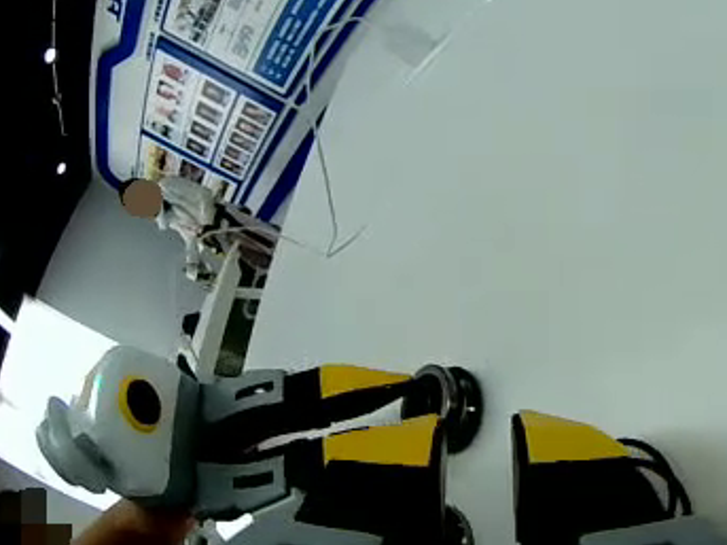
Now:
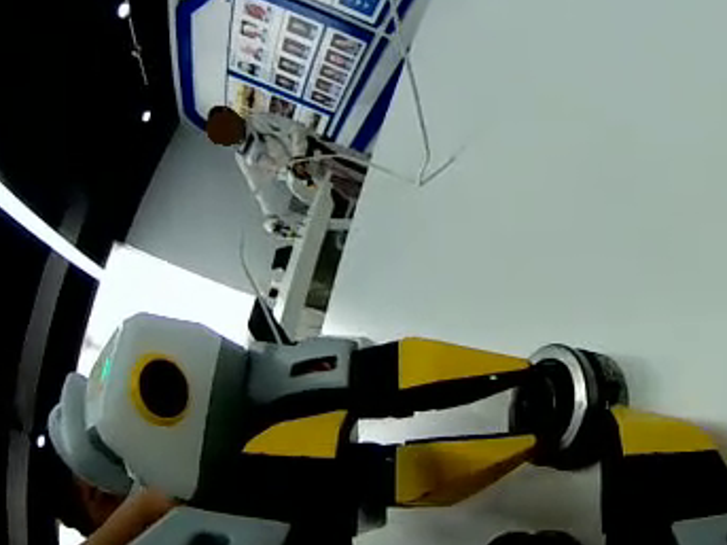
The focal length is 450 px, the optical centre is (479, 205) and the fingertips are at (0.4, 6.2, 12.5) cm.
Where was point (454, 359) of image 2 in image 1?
[361, 377]
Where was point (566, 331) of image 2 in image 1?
[442, 359]
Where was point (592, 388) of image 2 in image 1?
[454, 393]
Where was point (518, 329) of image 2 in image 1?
[408, 361]
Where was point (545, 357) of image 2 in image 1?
[425, 373]
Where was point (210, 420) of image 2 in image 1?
[176, 432]
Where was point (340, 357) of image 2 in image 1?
[275, 381]
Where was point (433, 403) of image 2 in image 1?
[345, 415]
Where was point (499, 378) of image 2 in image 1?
[392, 388]
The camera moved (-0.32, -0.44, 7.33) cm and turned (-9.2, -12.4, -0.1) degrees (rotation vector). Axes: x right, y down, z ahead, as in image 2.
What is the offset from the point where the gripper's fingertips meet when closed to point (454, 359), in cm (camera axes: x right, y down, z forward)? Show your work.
Match in image 1: (361, 377)
Lens distortion: too large to triangulate
Depth by eye ≈ 14.9 cm
Right of the camera ≈ -0.9 cm
Down from the camera ≈ 5.3 cm
From the fingertips = (right, down, depth) − fingertips = (-0.9, 5.3, 14.9) − (0.4, 6.2, 12.5) = (-1.3, -0.9, 2.4) cm
Between the fingers? no
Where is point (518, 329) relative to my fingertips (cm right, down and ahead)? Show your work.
Match in image 1: (408, 361)
Lens distortion: too large to triangulate
Depth by eye ≈ 19.9 cm
Right of the camera ≈ 1.8 cm
Down from the camera ≈ 5.7 cm
From the fingertips = (right, down, depth) − fingertips = (1.8, 5.7, 19.9) − (0.4, 6.2, 12.5) = (1.4, -0.5, 7.4) cm
Between the fingers? no
